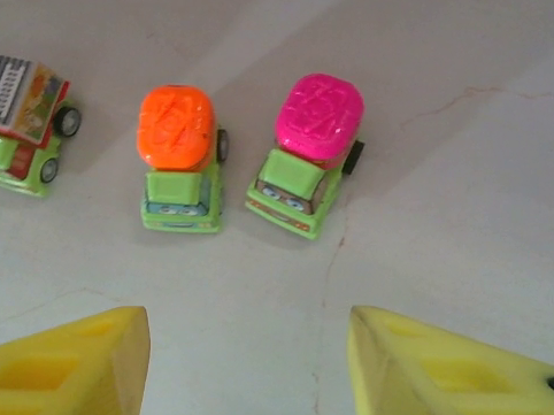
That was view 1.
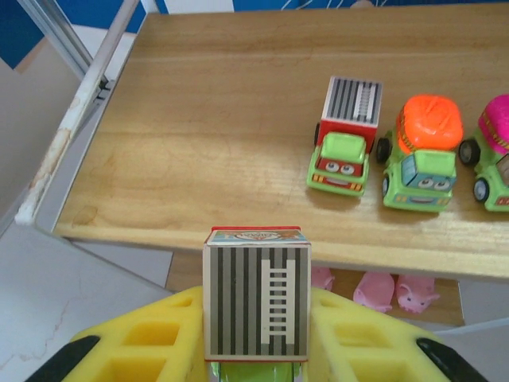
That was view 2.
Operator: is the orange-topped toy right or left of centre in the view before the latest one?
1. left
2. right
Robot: 1
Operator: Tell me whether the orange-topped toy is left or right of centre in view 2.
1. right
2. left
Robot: 1
